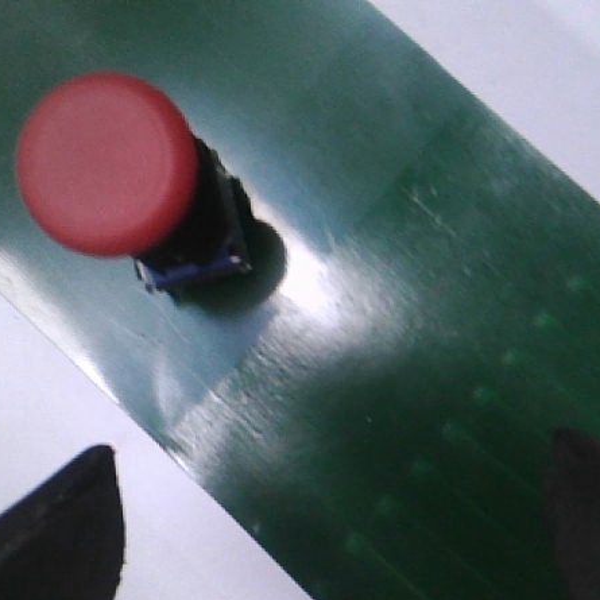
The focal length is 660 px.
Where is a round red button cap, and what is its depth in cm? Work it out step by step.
Pixel: (105, 162)
Opposite edges: (42, 99), (171, 229)
Apparent size = sqrt((171 - 42)**2 + (229 - 99)**2) = 183 px
True size ~ 3.5 cm
Distance from the camera = focal length * true size / apparent size = 660 * 3.5 / 183 = 12.6 cm
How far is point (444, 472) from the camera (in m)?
0.20
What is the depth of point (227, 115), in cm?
21.5
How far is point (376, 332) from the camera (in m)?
0.21
